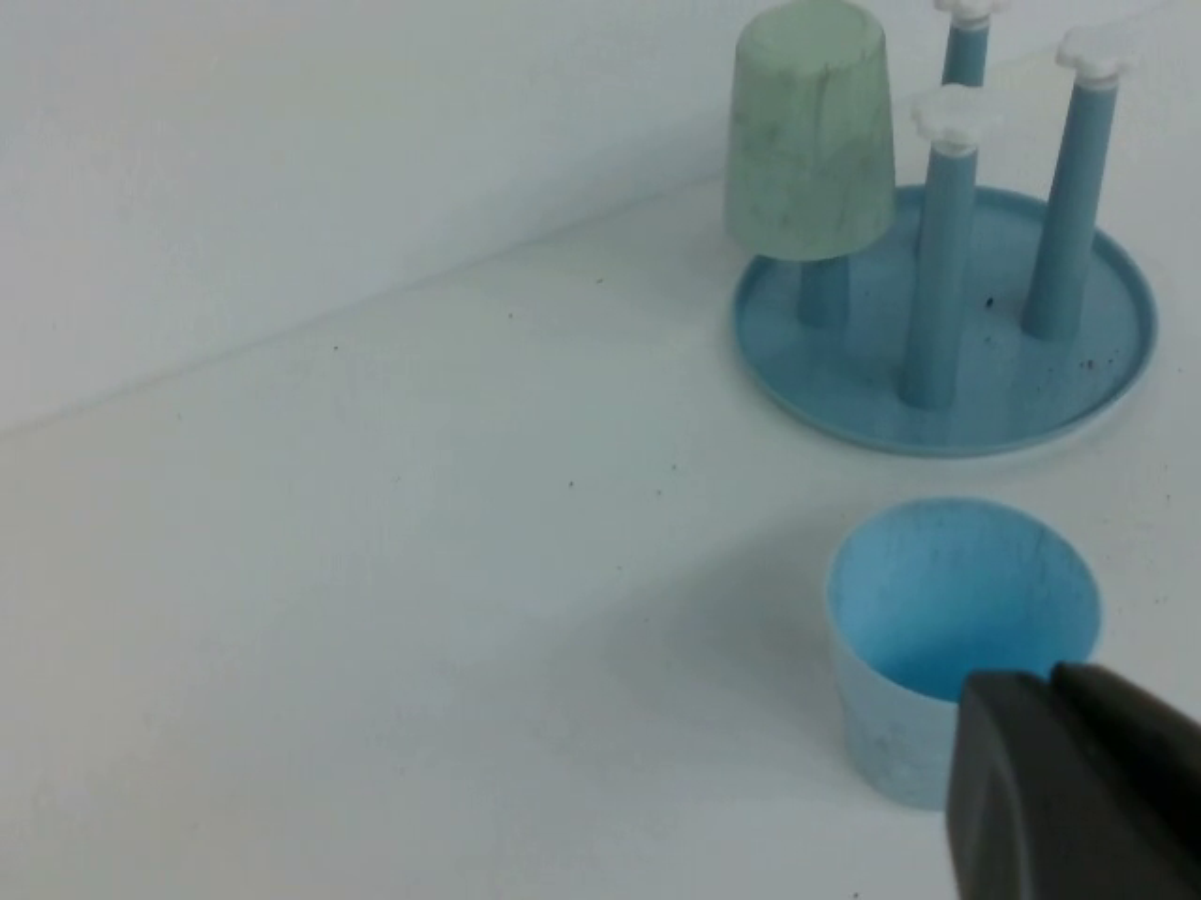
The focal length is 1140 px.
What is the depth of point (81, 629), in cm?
51.0
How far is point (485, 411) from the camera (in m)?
0.58
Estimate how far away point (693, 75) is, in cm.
63.5
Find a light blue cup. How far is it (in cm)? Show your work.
Pixel: (948, 589)
Edge pixels: (845, 725), (1039, 523)
Size in pixels = sqrt((1039 - 845)**2 + (725 - 523)**2) = 280 px
True size ~ 9.2 cm
Distance from the camera = focal length * true size / size in pixels = 1140 * 9.2 / 280 = 37.5 cm
